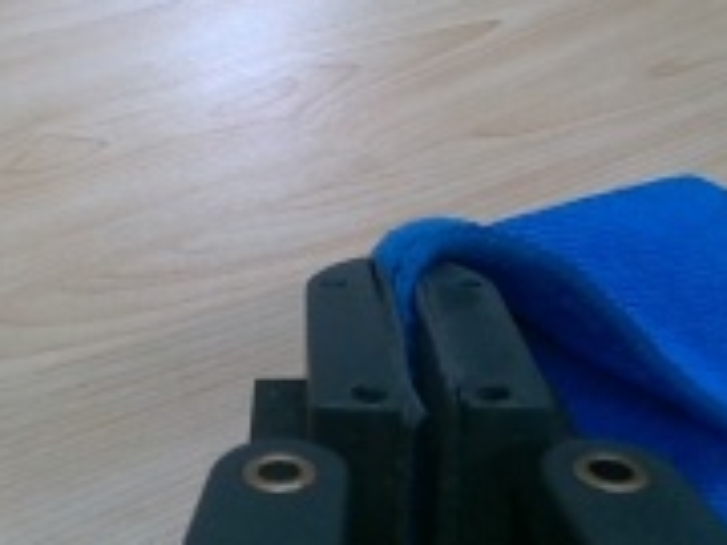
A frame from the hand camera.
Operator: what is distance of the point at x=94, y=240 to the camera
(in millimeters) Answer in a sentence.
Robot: Relative to the camera, the point at x=94, y=240 sits at a depth of 246 mm.
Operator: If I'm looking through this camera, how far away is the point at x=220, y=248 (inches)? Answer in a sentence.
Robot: In camera coordinates, the point at x=220, y=248 has a depth of 10.0 in.
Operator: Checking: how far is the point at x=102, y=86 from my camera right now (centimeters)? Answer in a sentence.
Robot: Measured from the camera, the point at x=102, y=86 is 29.1 cm away.
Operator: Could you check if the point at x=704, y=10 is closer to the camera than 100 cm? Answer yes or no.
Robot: Yes
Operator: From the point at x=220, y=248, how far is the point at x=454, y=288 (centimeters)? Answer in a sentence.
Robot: In the real scene, the point at x=220, y=248 and the point at x=454, y=288 are separated by 15.6 cm, point to point.
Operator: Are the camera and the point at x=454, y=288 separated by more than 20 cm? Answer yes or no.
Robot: No
